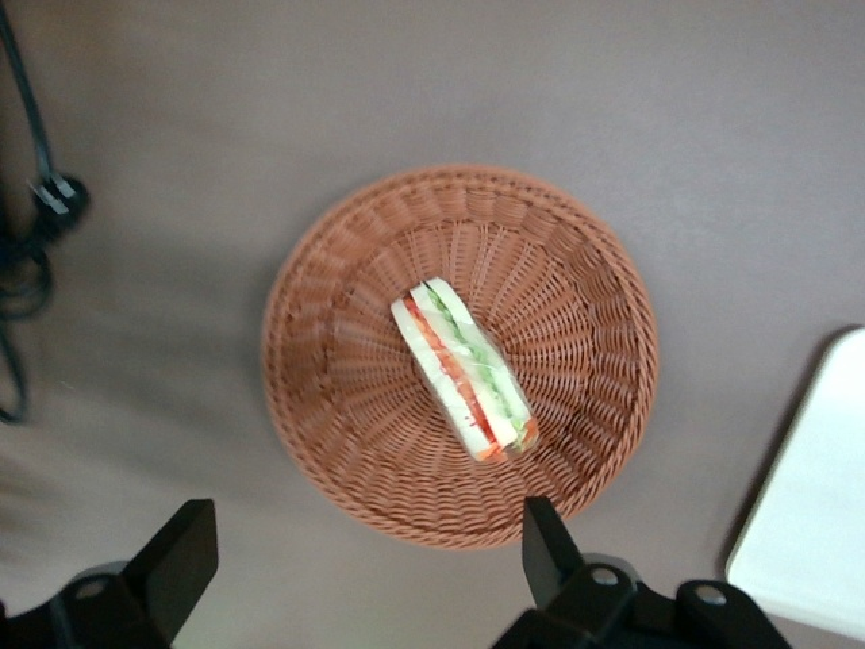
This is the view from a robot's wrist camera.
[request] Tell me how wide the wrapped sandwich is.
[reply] About 53 millimetres across.
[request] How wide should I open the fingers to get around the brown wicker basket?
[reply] I'd estimate 291 millimetres.
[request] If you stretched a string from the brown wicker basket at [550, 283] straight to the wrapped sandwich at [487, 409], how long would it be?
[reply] Somewhere around 136 millimetres.
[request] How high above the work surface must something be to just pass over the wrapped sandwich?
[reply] It reaches 132 millimetres.
